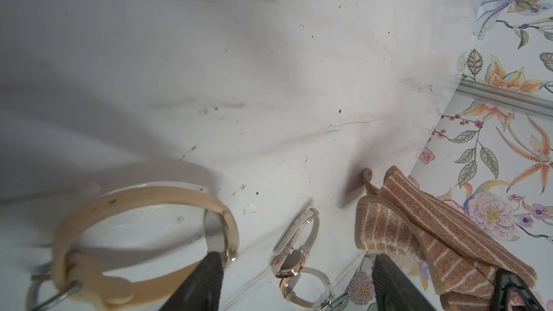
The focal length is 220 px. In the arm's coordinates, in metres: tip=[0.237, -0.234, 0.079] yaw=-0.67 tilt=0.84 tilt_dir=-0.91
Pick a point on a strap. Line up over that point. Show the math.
Strap: pixel (113, 294)
Going straight down, the gripper lands at: (223, 184)
Gap right in the picture ≈ -0.061 m
Gap up in the picture ≈ -0.004 m
Picture right, in the arm's axes = (cos(yaw), sin(yaw)) = (cos(-0.67), sin(-0.67)) = (0.784, -0.621)
Picture up, in the arm's axes = (-sin(yaw), cos(yaw)) = (0.621, 0.784)
Move = gap right · picture right + gap up · picture up = -0.061 · (0.784, -0.621) + (-0.004) · (0.621, 0.784) = (-0.050, 0.035) m
New position = tip + move = (0.237, -0.234) + (-0.050, 0.035) = (0.187, -0.199) m
Length of the move = √((-0.050)² + 0.035²) = 0.061 m
Lined up before the move (within 0.02 m)? 0.061 ≥ 0.02, so no
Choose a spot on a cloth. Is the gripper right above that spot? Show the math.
Cloth: pixel (407, 224)
Going straight down, the gripper lands at: (223, 184)
Gap right in the picture ≈ 0.144 m
Gap up in the picture ≈ -0.111 m
Picture right, in the arm's axes = (cos(yaw), sin(yaw)) = (cos(-0.67), sin(-0.67)) = (0.784, -0.621)
Picture up, in the arm's axes = (-sin(yaw), cos(yaw)) = (0.621, 0.784)
Move = gap right · picture right + gap up · picture up = 0.144 · (0.784, -0.621) + (-0.111) · (0.621, 0.784) = (0.044, -0.176) m
New position = tip + move = (0.237, -0.234) + (0.044, -0.176) = (0.281, -0.410) m
Length of the move = √(0.044² + (-0.176)²) = 0.181 m
Lined up (within 0.02 m)? 0.181 ≥ 0.02, so no
